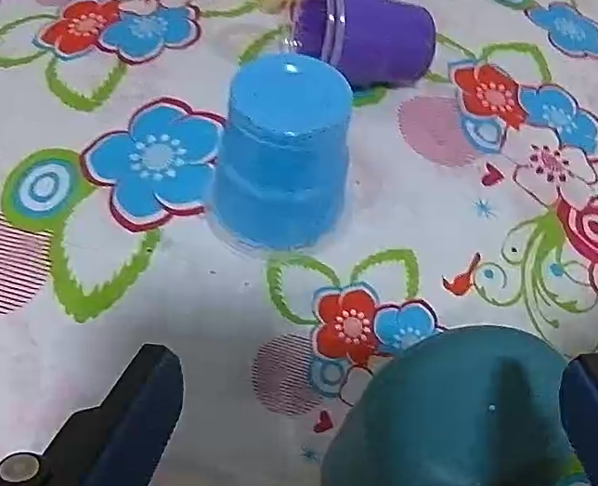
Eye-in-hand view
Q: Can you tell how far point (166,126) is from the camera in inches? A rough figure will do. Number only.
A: 13
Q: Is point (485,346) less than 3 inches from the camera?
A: No
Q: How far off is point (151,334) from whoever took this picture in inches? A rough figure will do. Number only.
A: 10
